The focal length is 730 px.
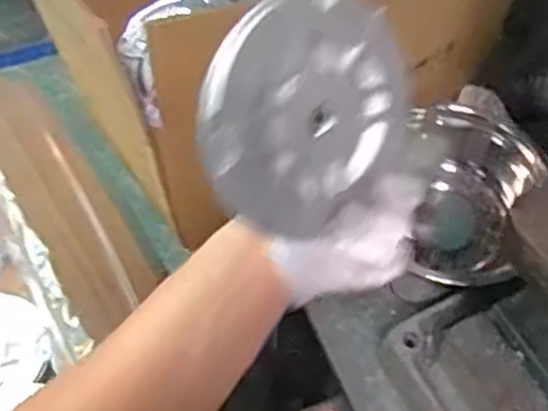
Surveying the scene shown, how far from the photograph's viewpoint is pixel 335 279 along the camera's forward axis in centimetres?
43.5

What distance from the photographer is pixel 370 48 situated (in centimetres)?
40.8

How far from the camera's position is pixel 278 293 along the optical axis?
42.5cm

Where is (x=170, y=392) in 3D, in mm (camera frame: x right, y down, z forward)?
(-55, 100, 405)

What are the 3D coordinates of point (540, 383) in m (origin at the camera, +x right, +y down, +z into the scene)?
(0.236, 0.157, 0.643)

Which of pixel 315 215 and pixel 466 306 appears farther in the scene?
pixel 466 306

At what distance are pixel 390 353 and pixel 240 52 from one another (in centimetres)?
41.3

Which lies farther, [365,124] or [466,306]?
[466,306]

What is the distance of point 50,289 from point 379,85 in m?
0.374

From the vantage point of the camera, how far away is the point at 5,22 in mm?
1839

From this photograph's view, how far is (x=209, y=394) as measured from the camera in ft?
1.373

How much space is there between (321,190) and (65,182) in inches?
16.53

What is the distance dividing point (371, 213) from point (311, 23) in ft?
0.388

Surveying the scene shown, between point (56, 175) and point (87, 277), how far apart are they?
11.3cm

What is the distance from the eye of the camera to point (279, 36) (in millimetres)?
371

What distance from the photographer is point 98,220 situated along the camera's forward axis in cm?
76.2

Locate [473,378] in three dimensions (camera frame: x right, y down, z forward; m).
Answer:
(0.180, 0.155, 0.657)

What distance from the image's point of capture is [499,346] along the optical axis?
26.16 inches

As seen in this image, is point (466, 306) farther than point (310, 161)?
Yes

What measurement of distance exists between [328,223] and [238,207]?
6.0cm

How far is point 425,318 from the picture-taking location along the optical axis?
705 millimetres
